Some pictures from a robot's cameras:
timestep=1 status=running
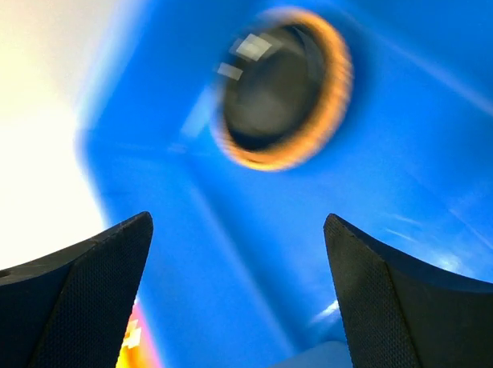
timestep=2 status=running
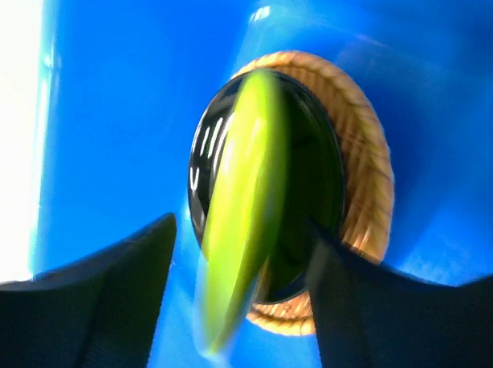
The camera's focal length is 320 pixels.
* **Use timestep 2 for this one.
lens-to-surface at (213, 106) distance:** 170mm
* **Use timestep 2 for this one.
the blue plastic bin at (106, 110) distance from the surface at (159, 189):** 93mm
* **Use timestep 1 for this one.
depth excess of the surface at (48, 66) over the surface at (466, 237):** 95mm
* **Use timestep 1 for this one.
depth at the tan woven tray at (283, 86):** 347mm
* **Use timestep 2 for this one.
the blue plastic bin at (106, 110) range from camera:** 242mm
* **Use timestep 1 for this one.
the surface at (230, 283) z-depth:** 376mm
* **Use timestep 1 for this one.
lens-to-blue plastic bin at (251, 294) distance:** 378mm
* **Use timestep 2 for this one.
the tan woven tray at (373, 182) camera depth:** 144mm
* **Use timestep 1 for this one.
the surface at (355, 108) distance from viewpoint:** 329mm
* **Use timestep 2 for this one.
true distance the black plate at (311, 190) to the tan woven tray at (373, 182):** 29mm
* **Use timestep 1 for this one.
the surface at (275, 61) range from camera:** 355mm
